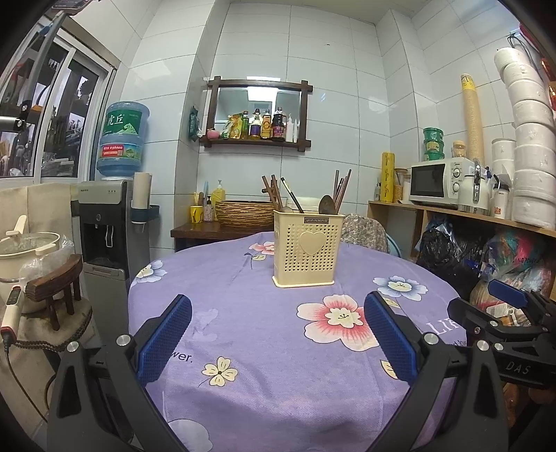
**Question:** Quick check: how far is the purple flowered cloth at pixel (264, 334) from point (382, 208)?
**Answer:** About 157.6 cm

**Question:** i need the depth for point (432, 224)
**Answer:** About 90.3 cm

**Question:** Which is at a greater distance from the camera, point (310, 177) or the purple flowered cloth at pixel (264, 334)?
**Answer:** Point (310, 177)

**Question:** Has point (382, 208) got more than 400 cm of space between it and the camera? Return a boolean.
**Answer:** False

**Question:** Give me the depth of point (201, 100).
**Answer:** About 125.1 cm

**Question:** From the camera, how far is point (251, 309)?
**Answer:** About 33.7 cm

